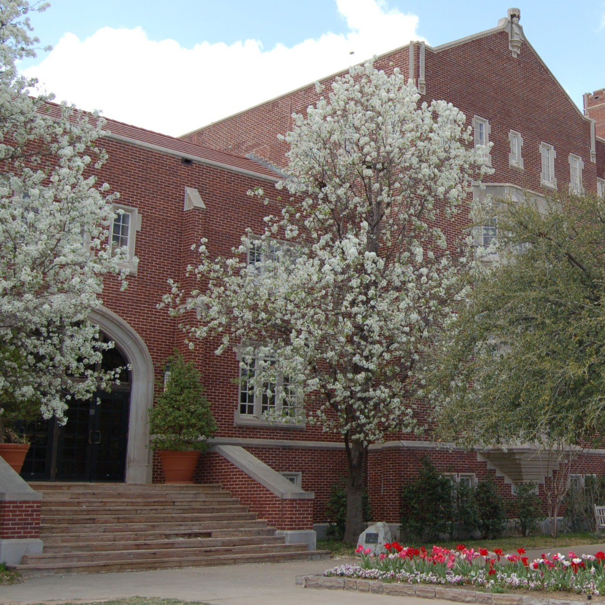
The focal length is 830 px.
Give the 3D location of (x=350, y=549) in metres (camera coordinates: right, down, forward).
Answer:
(1.00, 5.18, 17.33)

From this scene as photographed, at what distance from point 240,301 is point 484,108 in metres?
12.1

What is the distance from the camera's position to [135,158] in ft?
65.3

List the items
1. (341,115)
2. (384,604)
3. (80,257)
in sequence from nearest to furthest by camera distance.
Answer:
(384,604) < (80,257) < (341,115)

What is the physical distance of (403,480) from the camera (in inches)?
827

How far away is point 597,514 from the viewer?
21875 mm

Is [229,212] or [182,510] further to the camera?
[229,212]

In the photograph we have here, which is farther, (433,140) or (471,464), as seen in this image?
(471,464)

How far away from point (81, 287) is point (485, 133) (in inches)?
646

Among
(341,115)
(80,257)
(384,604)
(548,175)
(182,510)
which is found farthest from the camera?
(548,175)

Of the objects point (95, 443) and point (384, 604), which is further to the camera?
point (95, 443)

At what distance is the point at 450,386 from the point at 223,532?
17.4 ft

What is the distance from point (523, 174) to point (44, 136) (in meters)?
17.2

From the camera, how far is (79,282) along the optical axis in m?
12.5

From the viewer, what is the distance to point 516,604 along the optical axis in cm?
964

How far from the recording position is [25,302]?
39.1 feet

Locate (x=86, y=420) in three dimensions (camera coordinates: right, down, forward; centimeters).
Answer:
(-494, 270, 1891)

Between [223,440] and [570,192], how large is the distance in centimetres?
990

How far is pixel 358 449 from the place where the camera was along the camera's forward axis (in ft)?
61.8

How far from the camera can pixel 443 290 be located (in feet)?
57.9

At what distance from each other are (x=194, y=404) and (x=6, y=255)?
22.3 ft

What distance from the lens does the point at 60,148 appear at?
44.8ft

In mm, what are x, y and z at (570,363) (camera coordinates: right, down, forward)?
(3674, 840, 11359)
